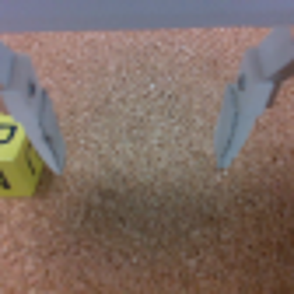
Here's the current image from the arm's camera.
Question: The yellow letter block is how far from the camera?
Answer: 19.6 cm, roughly.

